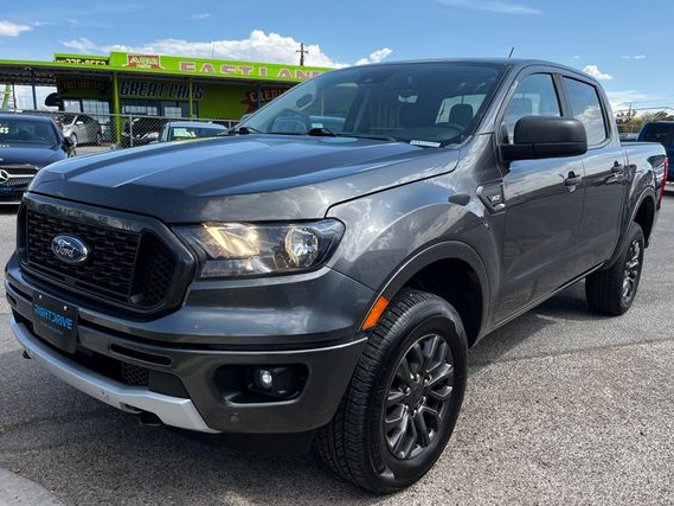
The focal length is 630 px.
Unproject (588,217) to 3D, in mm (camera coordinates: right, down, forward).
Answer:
(1632, -231, 4107)

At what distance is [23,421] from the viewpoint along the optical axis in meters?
3.07

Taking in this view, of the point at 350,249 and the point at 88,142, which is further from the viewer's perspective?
the point at 88,142

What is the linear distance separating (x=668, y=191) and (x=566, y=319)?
50.9 feet

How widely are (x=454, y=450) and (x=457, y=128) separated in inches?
61.2

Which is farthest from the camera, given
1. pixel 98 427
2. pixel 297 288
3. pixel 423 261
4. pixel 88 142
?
pixel 88 142

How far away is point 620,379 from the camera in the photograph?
12.8ft

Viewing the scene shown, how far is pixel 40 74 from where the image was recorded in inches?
1239

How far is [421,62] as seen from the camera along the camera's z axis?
3.84 m

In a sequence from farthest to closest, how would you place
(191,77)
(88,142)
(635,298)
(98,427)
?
(191,77) > (88,142) > (635,298) > (98,427)

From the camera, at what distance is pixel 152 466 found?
2.71m

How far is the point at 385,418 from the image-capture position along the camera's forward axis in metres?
2.46

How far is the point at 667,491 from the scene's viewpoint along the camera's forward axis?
2.68 meters

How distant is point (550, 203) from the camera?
3.54 m

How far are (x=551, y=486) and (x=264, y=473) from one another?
4.04ft

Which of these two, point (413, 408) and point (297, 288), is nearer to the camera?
point (297, 288)

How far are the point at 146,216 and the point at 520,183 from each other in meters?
1.94

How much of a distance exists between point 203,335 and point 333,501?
0.97 meters

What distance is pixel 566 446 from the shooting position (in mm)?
3037

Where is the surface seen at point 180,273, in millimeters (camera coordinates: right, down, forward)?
(-519, 67, 2067)

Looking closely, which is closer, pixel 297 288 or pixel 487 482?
pixel 297 288

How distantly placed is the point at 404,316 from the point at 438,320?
25 cm

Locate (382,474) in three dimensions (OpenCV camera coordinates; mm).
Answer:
(176, 868, 2445)
